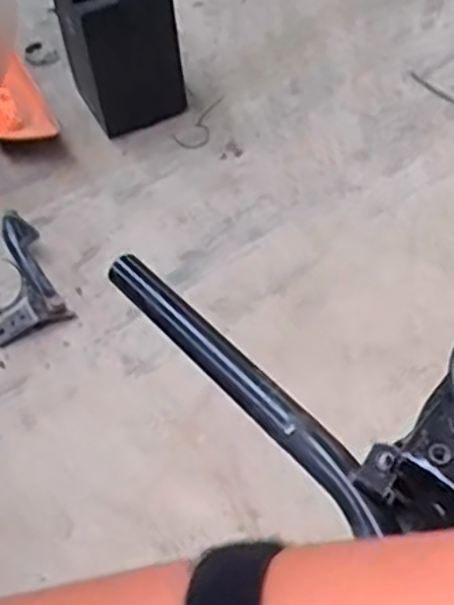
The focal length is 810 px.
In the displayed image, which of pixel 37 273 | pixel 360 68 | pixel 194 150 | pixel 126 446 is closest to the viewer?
pixel 126 446

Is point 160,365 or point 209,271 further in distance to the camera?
point 209,271

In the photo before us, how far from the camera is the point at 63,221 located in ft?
4.27

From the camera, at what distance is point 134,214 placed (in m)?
1.31

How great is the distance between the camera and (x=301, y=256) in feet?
4.08

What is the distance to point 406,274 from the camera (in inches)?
48.70

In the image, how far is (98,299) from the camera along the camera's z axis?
1.18m

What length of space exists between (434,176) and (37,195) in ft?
2.17

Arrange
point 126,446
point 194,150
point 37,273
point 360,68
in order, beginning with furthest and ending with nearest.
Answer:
point 360,68 → point 194,150 → point 37,273 → point 126,446

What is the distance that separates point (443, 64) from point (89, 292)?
2.760 ft

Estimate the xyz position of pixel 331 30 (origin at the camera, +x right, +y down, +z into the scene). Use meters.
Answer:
(0.211, -0.547, 1.644)

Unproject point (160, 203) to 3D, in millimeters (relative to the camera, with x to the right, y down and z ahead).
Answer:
(-109, -161, 1324)

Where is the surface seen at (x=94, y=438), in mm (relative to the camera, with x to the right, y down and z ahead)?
(-174, 179, 1069)

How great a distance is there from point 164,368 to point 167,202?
346mm

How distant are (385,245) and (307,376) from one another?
0.26m

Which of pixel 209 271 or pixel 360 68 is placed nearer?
pixel 209 271

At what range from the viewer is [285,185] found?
4.351 ft

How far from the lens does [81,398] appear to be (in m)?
1.10

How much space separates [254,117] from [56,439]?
69.7 cm

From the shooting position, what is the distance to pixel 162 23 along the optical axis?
1.40 meters

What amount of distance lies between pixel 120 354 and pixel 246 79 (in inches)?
26.84

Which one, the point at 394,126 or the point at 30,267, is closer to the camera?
the point at 30,267

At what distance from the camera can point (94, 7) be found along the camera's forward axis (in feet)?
4.37
